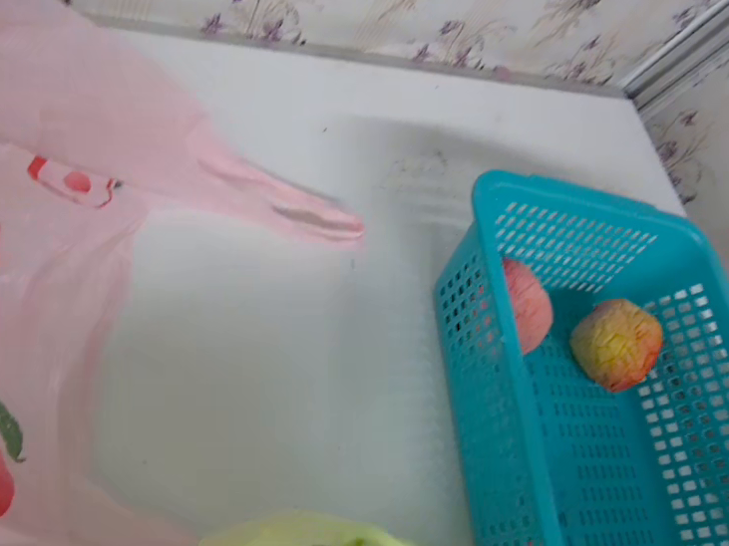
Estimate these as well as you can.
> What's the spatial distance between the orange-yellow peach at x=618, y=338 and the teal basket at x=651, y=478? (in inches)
4.6 inches
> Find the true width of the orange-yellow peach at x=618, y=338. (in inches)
2.6 inches
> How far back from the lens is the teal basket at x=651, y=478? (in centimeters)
55.4 centimeters
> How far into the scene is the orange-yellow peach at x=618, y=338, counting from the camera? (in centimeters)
53.9 centimeters
